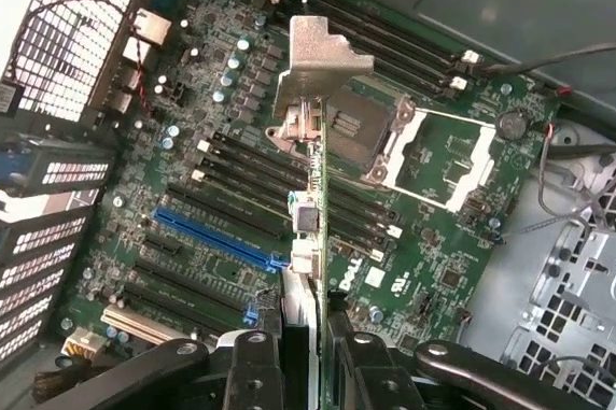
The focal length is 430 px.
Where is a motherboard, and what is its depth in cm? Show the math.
Location: (433, 147)
Edge pixels: (109, 120), (483, 268)
Span in pixels = sqrt((483 - 109)^2 + (268 - 120)^2) = 402 px
Actual span ≈ 29.8 cm
Depth = focal length * actual span / span in pixels = 430 * 29.8 / 402 = 31.9 cm
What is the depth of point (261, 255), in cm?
31.0
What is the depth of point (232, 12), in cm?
30.9
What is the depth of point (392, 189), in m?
0.316
